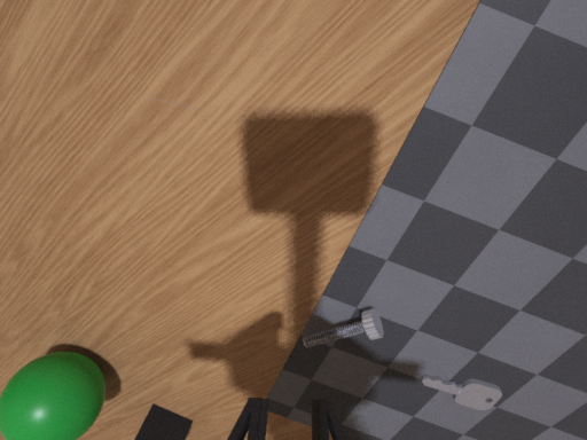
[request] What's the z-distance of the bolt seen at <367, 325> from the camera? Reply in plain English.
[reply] Around 17.3 cm.
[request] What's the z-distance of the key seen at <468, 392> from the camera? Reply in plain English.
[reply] Around 20.0 cm.
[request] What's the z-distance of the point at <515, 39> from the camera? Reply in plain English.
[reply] Around 11.5 cm.
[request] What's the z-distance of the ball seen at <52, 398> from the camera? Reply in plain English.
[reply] Around 20.7 cm.
